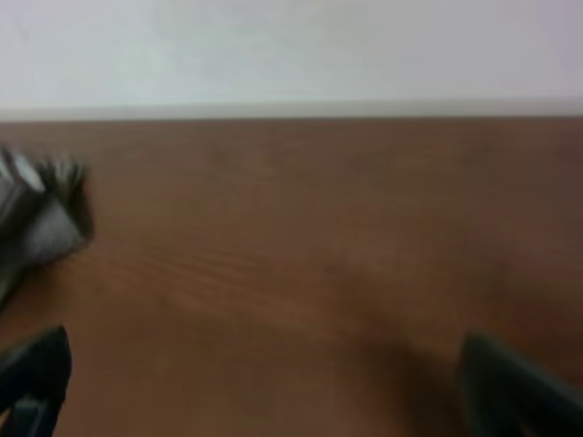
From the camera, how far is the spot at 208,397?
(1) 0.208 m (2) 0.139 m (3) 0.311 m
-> (3)
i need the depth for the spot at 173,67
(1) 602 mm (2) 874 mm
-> (1)
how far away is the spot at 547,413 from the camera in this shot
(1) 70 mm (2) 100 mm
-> (1)
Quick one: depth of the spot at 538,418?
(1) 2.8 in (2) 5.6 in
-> (1)
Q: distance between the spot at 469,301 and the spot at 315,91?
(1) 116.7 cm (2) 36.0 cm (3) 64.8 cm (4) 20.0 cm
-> (2)
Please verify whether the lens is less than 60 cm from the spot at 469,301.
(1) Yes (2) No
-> (1)
